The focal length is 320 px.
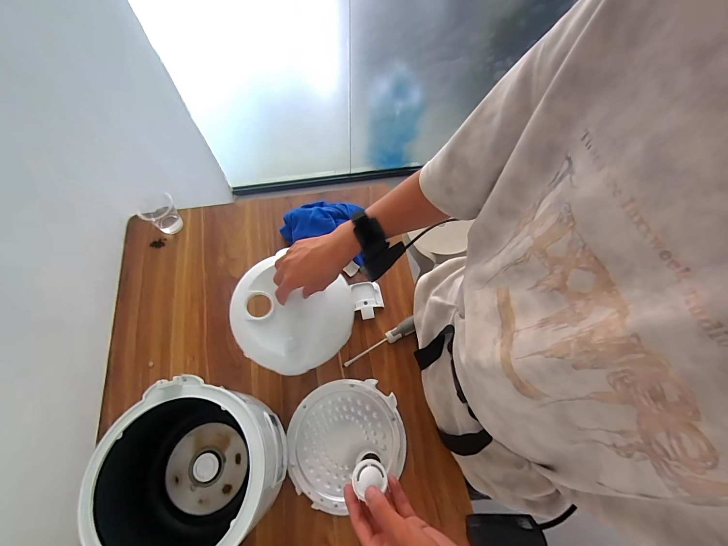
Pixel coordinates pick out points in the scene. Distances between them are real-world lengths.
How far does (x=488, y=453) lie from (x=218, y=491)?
378mm

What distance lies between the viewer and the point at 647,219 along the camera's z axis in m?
0.190

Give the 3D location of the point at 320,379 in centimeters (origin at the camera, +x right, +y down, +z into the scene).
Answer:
(-8.0, 19.7, 59.4)

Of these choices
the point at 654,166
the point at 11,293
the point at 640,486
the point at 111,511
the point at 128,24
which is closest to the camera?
the point at 654,166

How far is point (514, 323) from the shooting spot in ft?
0.977

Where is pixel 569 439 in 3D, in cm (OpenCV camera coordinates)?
(18.0, 14.5, 28.1)

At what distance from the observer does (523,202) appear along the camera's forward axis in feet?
0.984

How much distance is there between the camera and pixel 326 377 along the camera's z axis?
0.595m

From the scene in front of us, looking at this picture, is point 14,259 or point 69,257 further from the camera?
point 69,257

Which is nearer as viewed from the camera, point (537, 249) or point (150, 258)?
point (537, 249)

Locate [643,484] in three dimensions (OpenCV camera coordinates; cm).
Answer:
(19.0, 14.4, 21.8)

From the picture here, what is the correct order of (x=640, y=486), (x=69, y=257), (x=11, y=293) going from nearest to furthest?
1. (x=640, y=486)
2. (x=11, y=293)
3. (x=69, y=257)

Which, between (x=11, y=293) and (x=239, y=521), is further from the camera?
(x=11, y=293)

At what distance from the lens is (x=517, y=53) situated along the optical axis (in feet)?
3.941

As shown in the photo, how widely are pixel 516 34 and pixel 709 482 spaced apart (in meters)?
1.393

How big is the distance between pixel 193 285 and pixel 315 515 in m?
0.474

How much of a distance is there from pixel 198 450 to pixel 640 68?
0.623 m

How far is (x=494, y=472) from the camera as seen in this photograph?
0.446 m

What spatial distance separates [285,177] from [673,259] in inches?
64.11

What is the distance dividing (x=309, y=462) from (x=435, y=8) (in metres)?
1.303

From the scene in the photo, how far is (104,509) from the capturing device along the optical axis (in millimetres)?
430

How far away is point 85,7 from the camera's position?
2.888 feet

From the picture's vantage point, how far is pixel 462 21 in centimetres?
107.2
